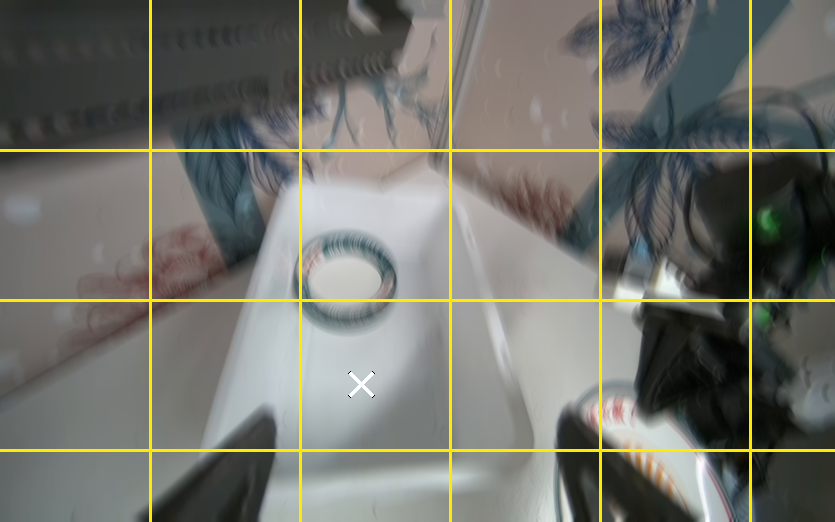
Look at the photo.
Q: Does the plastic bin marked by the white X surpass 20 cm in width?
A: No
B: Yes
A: B
